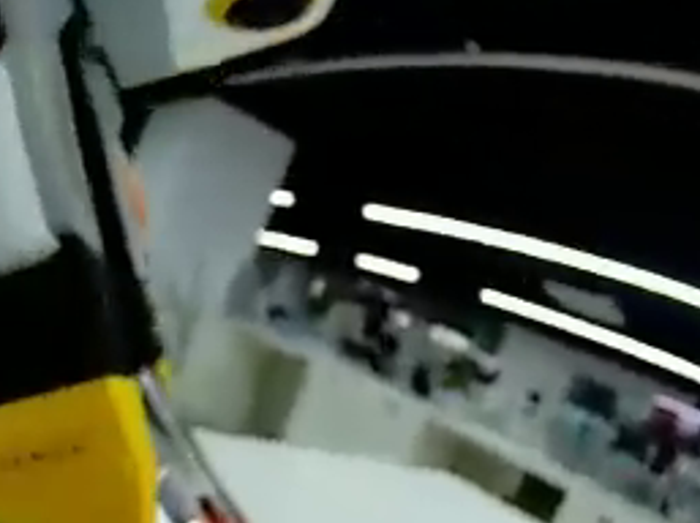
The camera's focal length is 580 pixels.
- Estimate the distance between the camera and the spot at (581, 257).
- Somewhere near 4.56m.
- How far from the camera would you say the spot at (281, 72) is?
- Its depth is about 4.21m.
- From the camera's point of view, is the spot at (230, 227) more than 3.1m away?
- yes
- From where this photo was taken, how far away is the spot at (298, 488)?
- Its depth is about 0.55m.
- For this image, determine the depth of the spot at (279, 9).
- Roughly 0.13m.
